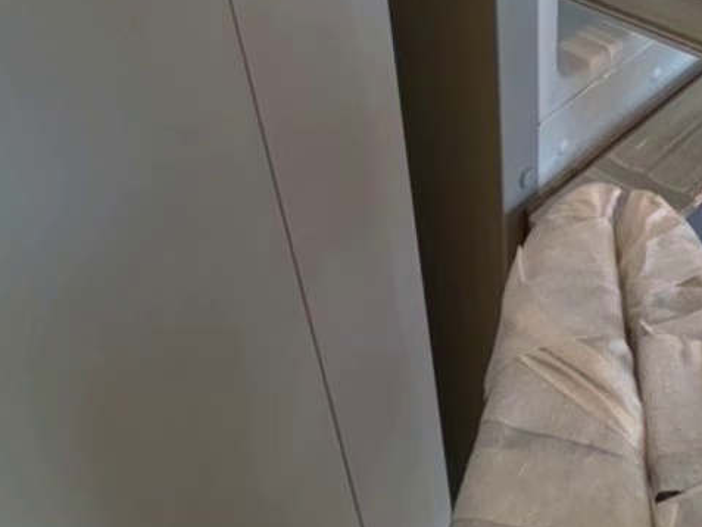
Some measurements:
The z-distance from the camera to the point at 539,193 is 46.5 centimetres.
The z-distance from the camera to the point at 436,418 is 53.4 centimetres.
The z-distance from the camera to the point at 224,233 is 35.2 centimetres.
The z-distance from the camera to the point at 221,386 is 39.0 centimetres.
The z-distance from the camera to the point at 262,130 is 34.2 centimetres.
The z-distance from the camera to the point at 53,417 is 33.5 centimetres.
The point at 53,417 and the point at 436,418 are 24.7 centimetres apart.
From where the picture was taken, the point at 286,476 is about 45.2 centimetres away.
